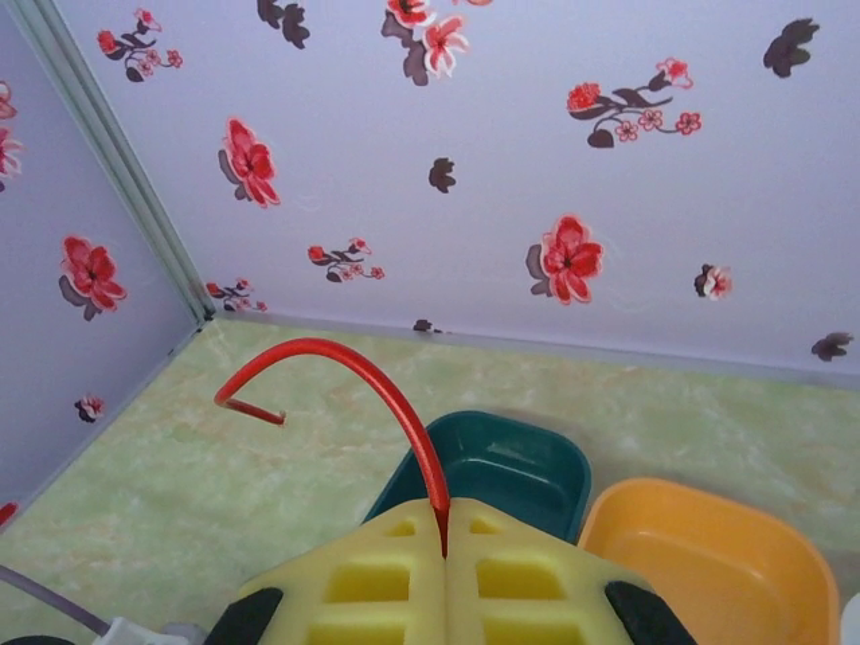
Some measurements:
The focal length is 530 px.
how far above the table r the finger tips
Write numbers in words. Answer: Thirty-seven centimetres
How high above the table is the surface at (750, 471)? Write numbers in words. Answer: Zero centimetres
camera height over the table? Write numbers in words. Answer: Forty-six centimetres
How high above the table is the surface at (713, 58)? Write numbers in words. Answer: Thirty-two centimetres
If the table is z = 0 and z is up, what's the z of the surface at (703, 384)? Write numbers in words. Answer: Zero centimetres
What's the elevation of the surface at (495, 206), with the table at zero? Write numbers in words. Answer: Eighteen centimetres
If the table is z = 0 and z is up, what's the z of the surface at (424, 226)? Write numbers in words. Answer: Fifteen centimetres
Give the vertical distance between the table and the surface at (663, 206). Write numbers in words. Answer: Eighteen centimetres
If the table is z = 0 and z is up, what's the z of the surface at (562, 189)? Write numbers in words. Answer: Twenty centimetres
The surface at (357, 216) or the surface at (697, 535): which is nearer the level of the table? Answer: The surface at (697, 535)
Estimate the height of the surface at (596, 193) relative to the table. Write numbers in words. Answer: Twenty centimetres
